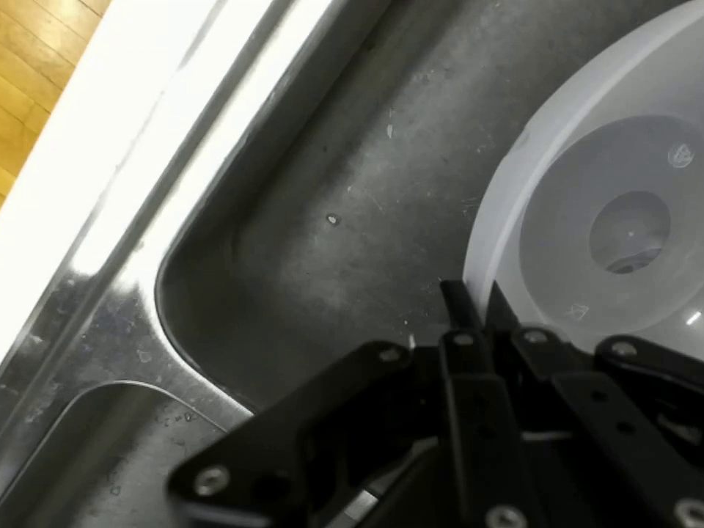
Q: How far is the spot at <287, 452> from the spot at <303, 234>?
[A] 3006 millimeters
[B] 662 millimeters
[C] 1410 millimeters
[D] 310 millimeters
A: [D]
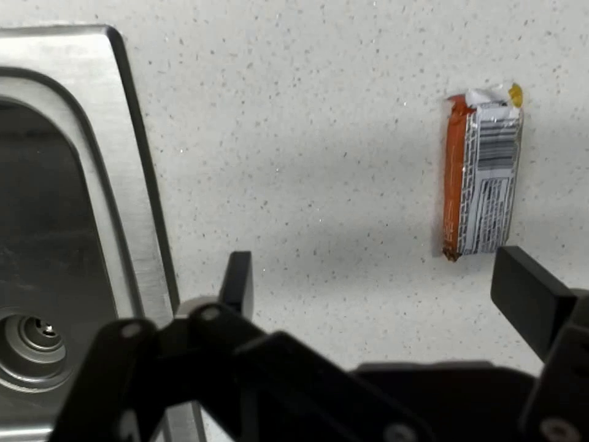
Q: How far is the spot at <127, 56> from the spot at <45, 186>?
[A] 396 millimeters
[B] 711 millimeters
[C] 221 millimeters
A: [C]
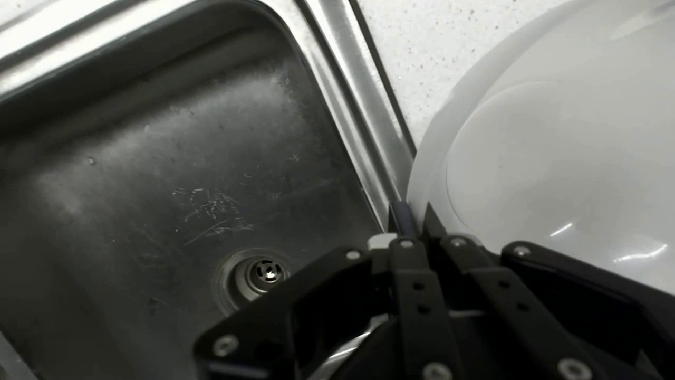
Q: How far is the spot at <286, 310> from the spot at <49, 343>?
[A] 649 millimeters
[B] 434 millimeters
A: [B]
